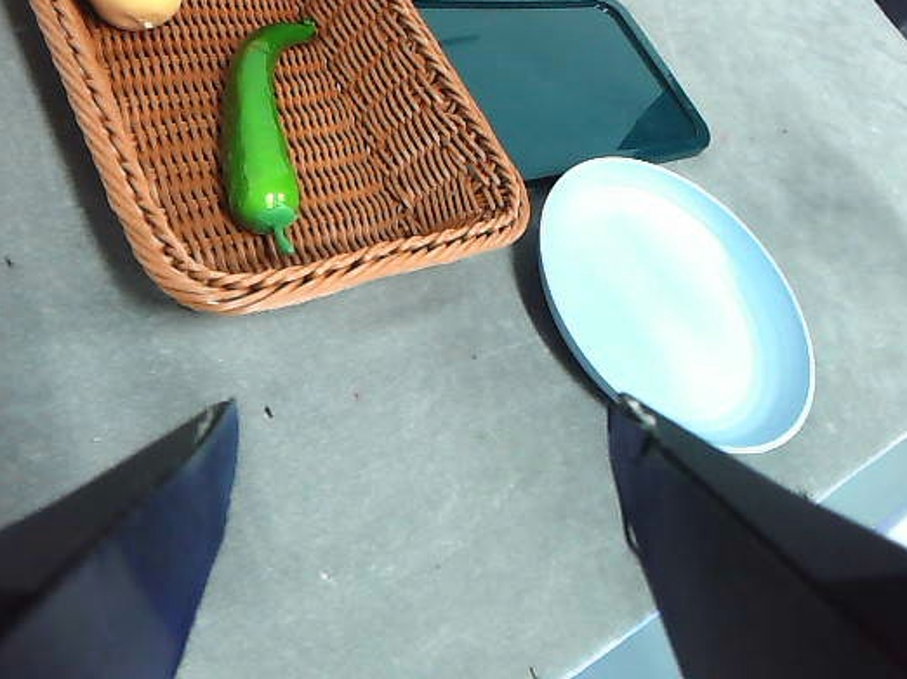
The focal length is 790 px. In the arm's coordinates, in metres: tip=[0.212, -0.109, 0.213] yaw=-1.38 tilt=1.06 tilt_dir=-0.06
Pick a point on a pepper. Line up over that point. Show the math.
Pepper: at (256, 136)
Spot straight below the gripper: (197, 660)
Offset right in the image ≈ -0.019 m, ignoring height (the point only appears right of the landing spot because of the viewpoint)
Offset up in the image ≈ 0.206 m
Image right, in the arm's axes = (cos(yaw), sin(yaw)) = (cos(-1.38), sin(-1.38)) = (0.190, -0.982)
Image up, in the arm's axes = (-sin(yaw), cos(yaw)) = (0.982, 0.190)
Move = offset right * image right + offset up * image up = -0.019 * (0.190, -0.982) + 0.206 * (0.982, 0.190) = (0.199, 0.058) m
Goal = tip + move = (0.212, -0.109) + (0.199, 0.058) = (0.411, -0.051) m
Distance to move = sqrt(0.199^2 + 0.058^2) = 0.207 m
Lined up to begin with (within 0.02 m)? 0.207 >= 0.02, so no
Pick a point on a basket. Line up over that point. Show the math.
Basket: at (348, 266)
Spot straight below the gripper: (197, 660)
Offset right in the image ≈ 0.023 m
Offset up in the image ≈ 0.132 m
Image right, in the arm's axes = (cos(yaw), sin(yaw)) = (cos(-1.38), sin(-1.38)) = (0.190, -0.982)
Image up, in the arm's axes = (-sin(yaw), cos(yaw)) = (0.982, 0.190)
Move = offset right * image right + offset up * image up = 0.023 * (0.190, -0.982) + 0.132 * (0.982, 0.190) = (0.134, 0.002) m
Goal = tip + move = (0.212, -0.109) + (0.134, 0.002) = (0.346, -0.107) m
Distance to move = sqrt(0.134^2 + 0.002^2) = 0.134 m
Lined up to begin with (within 0.02 m)? 0.134 >= 0.02, so no
